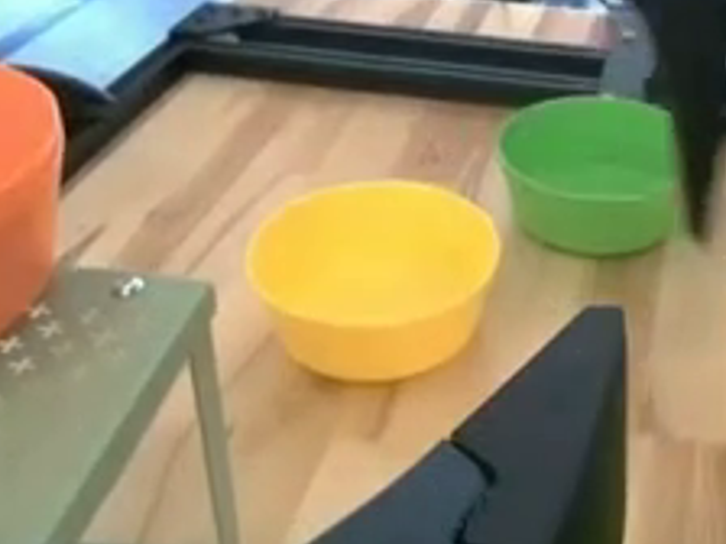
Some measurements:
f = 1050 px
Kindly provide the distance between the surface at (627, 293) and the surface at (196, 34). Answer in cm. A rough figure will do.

about 42 centimeters

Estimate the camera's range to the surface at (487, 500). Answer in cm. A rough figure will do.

about 7 centimeters

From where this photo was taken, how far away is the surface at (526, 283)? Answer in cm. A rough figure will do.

about 57 centimeters

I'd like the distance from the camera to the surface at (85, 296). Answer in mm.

about 350 millimeters

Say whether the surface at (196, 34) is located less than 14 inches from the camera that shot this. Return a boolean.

false

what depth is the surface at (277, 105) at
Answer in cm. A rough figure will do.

about 75 centimeters

